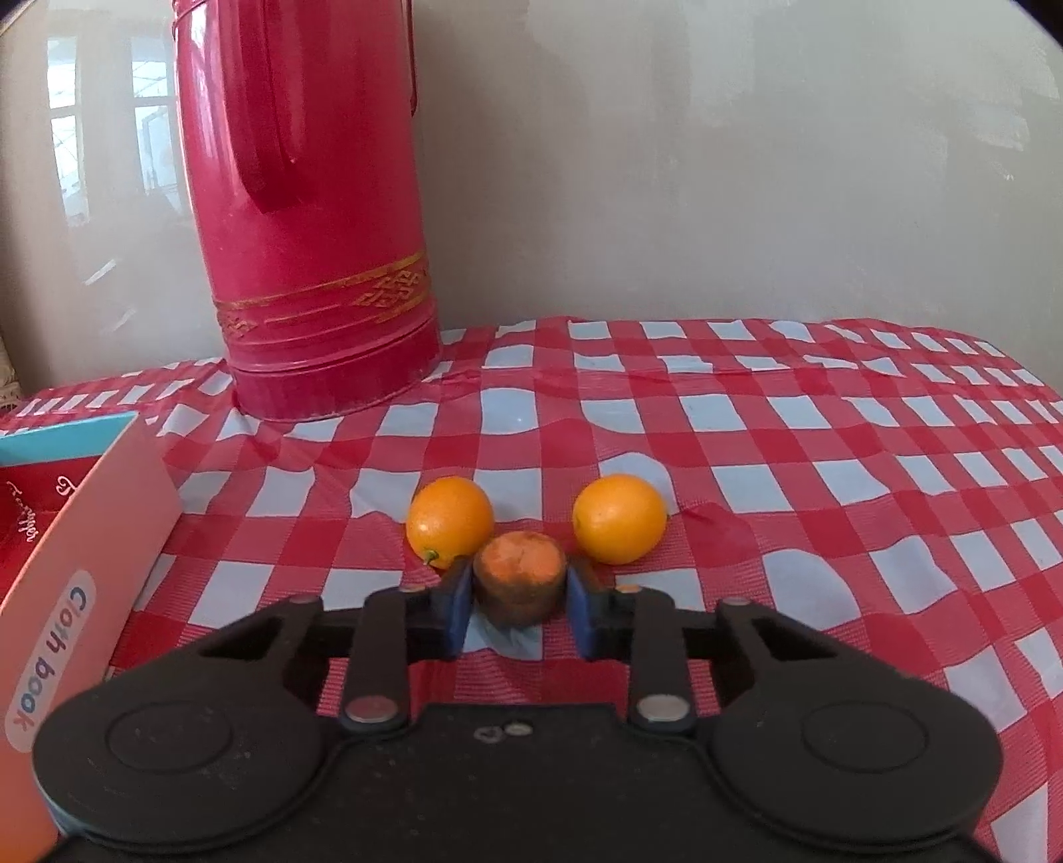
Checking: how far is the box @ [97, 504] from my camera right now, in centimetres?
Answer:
14 centimetres
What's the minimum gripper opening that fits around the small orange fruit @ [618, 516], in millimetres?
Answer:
32 millimetres
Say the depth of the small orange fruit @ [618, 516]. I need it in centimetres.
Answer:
16 centimetres
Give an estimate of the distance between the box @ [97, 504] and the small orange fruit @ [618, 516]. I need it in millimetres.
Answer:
193 millimetres
